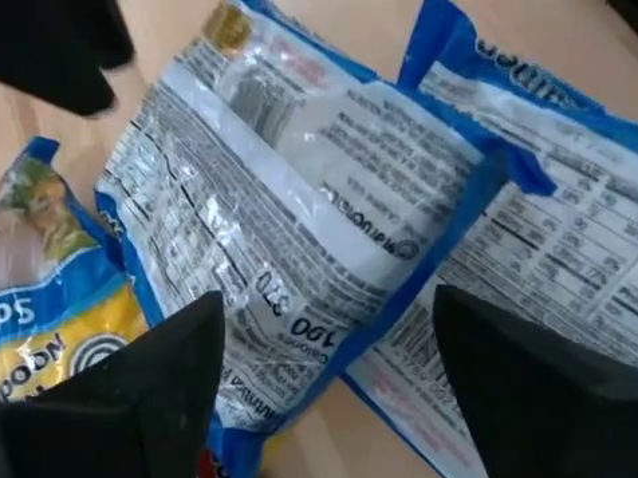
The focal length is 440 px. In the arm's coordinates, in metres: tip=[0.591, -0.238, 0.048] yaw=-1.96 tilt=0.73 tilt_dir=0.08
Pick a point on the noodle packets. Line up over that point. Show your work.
Noodle packets: at (298, 253)
Going straight down, the gripper lands at: (327, 315)
Gap right in the picture ≈ -0.004 m
Gap up in the picture ≈ 0.013 m
Picture right, in the arm's axes = (cos(yaw), sin(yaw)) = (cos(-1.96), sin(-1.96)) = (-0.379, -0.925)
Picture up, in the arm's axes = (-sin(yaw), cos(yaw)) = (0.925, -0.379)
Move = gap right × picture right + gap up × picture up = -0.004 × (-0.379, -0.925) + 0.013 × (0.925, -0.379) = (0.014, -0.001) m
New position = tip + move = (0.591, -0.238) + (0.014, -0.001) = (0.605, -0.239) m
Length of the move = √(0.014² + (-0.001)²) = 0.014 m
Lined up before moving (within 0.02 m)? 0.014 < 0.02, so yes
